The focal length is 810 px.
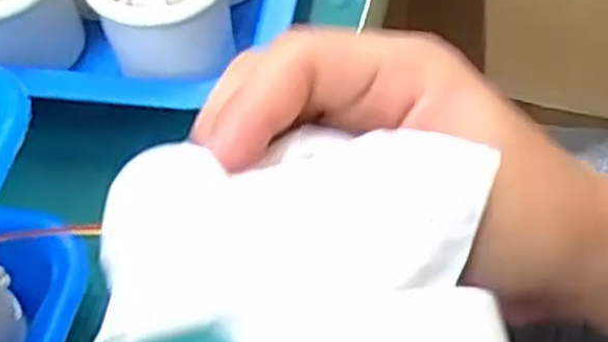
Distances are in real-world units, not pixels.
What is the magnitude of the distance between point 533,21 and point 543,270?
2.355 ft

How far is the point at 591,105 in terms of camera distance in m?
0.917

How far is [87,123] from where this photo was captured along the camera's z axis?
348 mm

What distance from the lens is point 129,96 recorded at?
342mm

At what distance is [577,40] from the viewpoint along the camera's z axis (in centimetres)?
88.4

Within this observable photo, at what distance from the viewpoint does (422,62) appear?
0.745 feet

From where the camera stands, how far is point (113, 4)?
1.106 feet

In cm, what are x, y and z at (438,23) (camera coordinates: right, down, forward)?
(15.2, -16.7, 90.6)

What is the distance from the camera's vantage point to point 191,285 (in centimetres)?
20.6

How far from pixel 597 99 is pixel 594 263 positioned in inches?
29.04

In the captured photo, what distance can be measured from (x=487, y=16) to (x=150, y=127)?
62.8 cm

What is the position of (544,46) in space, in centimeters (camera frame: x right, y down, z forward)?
(27.5, -14.2, 89.6)

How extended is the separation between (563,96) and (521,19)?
108mm

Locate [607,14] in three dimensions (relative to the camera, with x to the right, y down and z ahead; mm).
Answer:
(337, -175, 859)

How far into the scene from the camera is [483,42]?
0.909m

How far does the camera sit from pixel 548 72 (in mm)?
908
